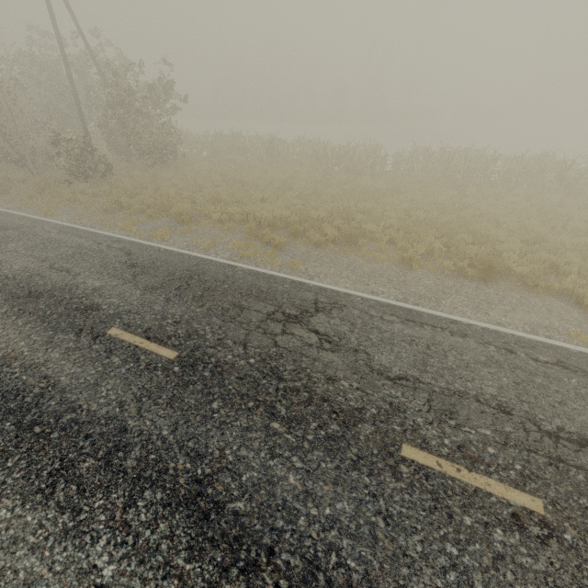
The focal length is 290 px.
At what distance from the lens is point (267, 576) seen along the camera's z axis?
304cm

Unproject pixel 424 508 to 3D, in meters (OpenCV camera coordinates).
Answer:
(1.55, 2.56, 3.51)

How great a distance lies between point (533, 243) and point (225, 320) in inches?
437

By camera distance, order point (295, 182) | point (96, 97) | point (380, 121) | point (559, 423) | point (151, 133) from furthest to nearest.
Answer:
point (380, 121) > point (96, 97) > point (151, 133) > point (295, 182) > point (559, 423)

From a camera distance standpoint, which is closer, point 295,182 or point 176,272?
point 176,272

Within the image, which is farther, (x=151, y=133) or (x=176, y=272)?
(x=151, y=133)

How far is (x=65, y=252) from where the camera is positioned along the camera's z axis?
9.09 meters

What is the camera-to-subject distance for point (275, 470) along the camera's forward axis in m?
3.86

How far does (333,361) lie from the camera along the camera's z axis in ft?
17.7

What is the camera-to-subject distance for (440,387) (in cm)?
494

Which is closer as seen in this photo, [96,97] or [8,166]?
[8,166]

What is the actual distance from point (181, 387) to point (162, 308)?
2447 millimetres

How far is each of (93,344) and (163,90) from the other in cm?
1751

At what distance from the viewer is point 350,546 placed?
3.23 m

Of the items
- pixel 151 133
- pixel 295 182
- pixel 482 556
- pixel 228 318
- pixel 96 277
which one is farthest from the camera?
pixel 151 133

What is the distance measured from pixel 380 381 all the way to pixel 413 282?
402 cm

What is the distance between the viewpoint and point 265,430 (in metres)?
4.31

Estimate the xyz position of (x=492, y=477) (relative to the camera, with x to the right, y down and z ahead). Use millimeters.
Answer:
(2558, 2357, 3781)

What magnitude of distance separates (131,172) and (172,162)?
4.03m

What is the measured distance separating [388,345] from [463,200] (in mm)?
10643

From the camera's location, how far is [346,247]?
32.5 ft

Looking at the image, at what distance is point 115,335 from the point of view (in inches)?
234
